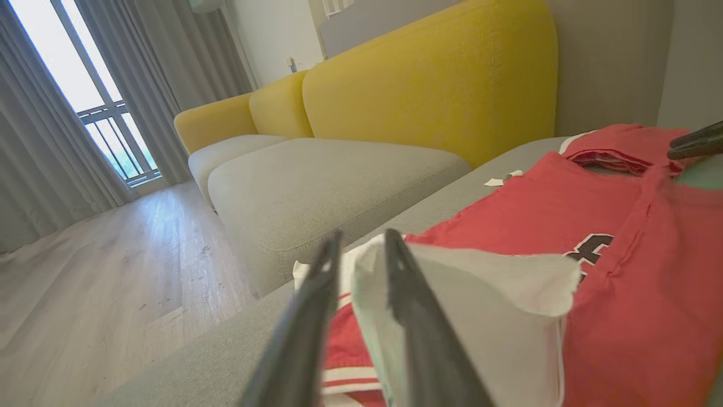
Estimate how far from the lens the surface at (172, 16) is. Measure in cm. about 266.8 cm
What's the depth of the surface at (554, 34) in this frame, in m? about 0.674 m
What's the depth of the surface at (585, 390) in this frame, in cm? about 14.4 cm
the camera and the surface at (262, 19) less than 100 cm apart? no
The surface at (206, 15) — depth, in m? about 2.817 m
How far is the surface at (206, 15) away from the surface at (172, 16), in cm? about 32.4 cm
